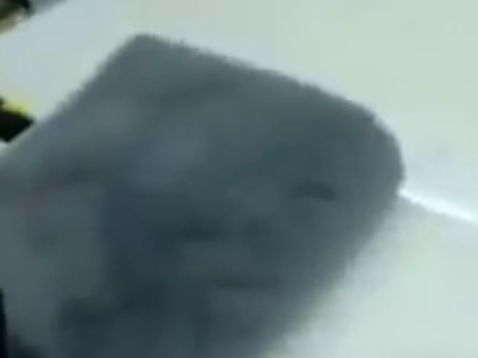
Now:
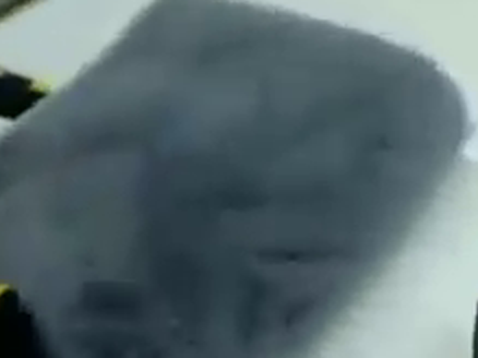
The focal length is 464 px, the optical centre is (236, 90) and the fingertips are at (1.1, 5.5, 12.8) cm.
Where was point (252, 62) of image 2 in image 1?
[212, 107]
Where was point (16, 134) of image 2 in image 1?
out of view
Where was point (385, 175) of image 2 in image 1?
[319, 216]
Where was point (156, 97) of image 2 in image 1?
[125, 137]
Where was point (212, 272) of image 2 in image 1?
[168, 297]
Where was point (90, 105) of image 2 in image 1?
[63, 142]
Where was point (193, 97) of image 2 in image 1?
[158, 139]
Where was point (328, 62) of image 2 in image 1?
[278, 110]
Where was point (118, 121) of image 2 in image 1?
[90, 157]
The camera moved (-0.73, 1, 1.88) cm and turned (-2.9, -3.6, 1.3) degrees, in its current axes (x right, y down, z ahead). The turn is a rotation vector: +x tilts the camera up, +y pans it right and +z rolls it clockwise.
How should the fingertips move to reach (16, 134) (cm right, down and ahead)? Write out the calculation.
In image 1: out of view, so can't triangulate
Estimated depth ~ 20.1 cm
Right of the camera ~ -10.4 cm
Down from the camera ~ 2.1 cm
From the fingertips = (right, down, depth) - fingertips = (-10.4, 2.1, 20.1) - (1.1, 5.5, 12.8) = (-11.5, -3.4, 7.3) cm
Is that point where the fingertips would close? no
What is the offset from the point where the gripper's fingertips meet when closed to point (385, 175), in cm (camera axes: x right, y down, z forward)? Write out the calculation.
In image 1: (319, 216)
Lens distortion: too large to triangulate
Estimated depth ~ 15.1 cm
Right of the camera ~ 5.1 cm
Down from the camera ~ 2.9 cm
From the fingertips = (right, down, depth) - fingertips = (5.1, 2.9, 15.1) - (1.1, 5.5, 12.8) = (4.0, -2.6, 2.3) cm
Is that point where the fingertips would close? no
